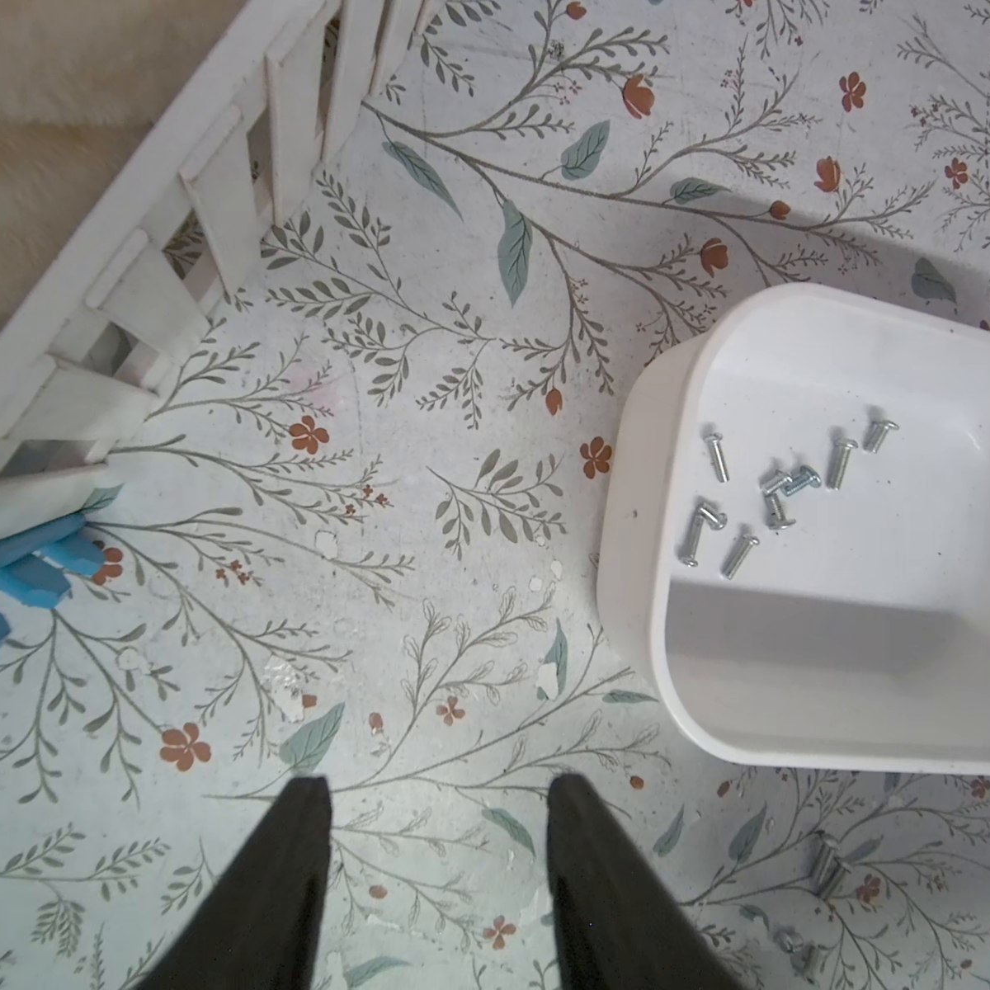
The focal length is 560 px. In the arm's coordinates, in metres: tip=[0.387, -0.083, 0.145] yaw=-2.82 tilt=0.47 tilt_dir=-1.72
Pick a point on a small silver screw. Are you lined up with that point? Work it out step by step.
Small silver screw: at (846, 445)
Spot straight below the gripper: (375, 602)
Offset right in the picture ≈ 0.229 m
Offset up in the picture ≈ 0.062 m
Picture right, in the arm's axes = (cos(yaw), sin(yaw)) = (cos(-2.82), sin(-2.82)) = (-0.949, -0.316)
Picture up, in the arm's axes = (-sin(yaw), cos(yaw)) = (0.316, -0.949)
Move = offset right × picture right + offset up × picture up = 0.229 × (-0.949, -0.316) + 0.062 × (0.316, -0.949) = (-0.198, -0.131) m
Goal = tip + move = (0.387, -0.083) + (-0.198, -0.131) = (0.189, -0.214) m
Length of the move = √((-0.198)² + (-0.131)²) = 0.237 m
Lined up (within 0.02 m)? 0.237 ≥ 0.02, so no
